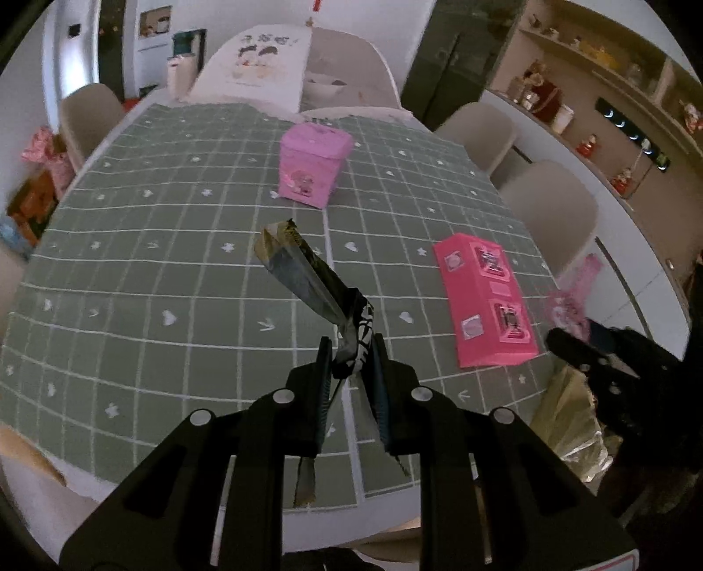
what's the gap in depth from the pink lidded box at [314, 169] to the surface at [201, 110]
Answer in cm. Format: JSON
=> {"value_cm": 18.2}
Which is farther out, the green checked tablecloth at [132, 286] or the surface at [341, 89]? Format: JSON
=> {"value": "surface at [341, 89]"}
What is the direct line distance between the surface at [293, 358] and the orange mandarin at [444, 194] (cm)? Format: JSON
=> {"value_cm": null}
